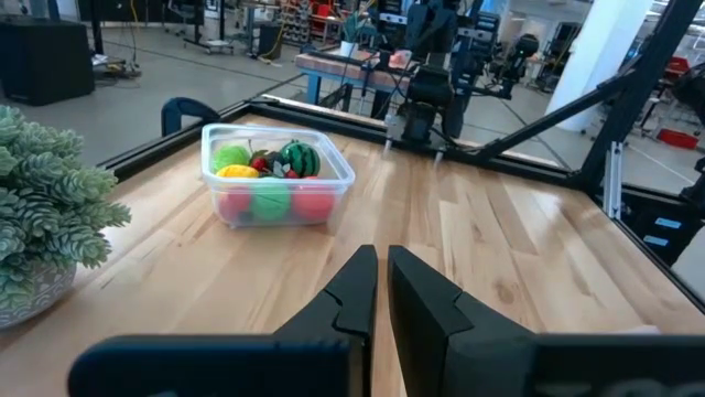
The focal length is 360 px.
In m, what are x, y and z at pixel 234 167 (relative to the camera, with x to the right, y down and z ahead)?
(-0.147, -0.042, 0.433)

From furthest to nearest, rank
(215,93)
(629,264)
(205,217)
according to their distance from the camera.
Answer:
(215,93)
(629,264)
(205,217)

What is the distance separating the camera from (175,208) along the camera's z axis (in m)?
0.405

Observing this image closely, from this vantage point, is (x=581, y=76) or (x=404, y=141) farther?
(x=581, y=76)

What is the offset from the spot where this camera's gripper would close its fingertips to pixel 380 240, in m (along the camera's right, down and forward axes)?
(0.020, 0.028, 0.320)

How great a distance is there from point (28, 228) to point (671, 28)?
0.856 m

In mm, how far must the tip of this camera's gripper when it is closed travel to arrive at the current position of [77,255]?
214

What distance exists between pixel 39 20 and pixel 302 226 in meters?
3.526

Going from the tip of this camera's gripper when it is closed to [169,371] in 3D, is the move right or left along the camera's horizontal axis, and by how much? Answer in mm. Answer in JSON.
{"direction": "left", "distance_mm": 28}

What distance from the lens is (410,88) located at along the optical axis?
2.270 feet

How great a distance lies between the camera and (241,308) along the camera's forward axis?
11.83 inches

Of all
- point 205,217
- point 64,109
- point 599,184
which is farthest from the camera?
point 64,109

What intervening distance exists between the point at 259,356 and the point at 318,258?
13.67 inches

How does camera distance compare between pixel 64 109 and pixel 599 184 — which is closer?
pixel 599 184

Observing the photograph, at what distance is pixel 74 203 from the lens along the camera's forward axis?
0.744 ft

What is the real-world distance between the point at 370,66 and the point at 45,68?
8.621 feet

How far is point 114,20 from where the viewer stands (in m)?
4.502

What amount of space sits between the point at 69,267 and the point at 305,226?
227mm

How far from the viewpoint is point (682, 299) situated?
1.447ft

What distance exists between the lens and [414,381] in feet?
0.253

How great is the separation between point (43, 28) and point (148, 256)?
335.5cm

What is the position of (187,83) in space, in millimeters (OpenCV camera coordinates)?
(-1875, -1325, 3970)

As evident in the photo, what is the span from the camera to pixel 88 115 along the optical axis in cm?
275.6

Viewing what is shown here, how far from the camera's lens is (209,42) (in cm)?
508.0

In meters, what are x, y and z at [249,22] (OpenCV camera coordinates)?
(-1.462, -2.474, 4.900)

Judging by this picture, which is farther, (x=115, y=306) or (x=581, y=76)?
(x=581, y=76)

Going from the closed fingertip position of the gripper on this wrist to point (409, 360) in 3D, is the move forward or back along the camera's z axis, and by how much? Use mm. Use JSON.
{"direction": "back", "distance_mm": 29}
